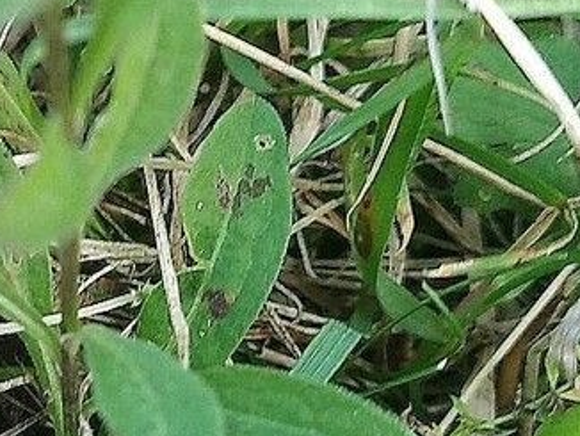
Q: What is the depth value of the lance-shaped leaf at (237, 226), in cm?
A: 27.8 centimeters
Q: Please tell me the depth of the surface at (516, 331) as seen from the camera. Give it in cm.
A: 30.5 centimeters
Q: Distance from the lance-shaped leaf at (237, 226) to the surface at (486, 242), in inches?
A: 2.6 inches
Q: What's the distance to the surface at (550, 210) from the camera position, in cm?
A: 30.7 centimeters
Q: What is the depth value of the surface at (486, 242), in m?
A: 0.328 meters
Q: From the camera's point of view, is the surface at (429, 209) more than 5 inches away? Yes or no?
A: yes
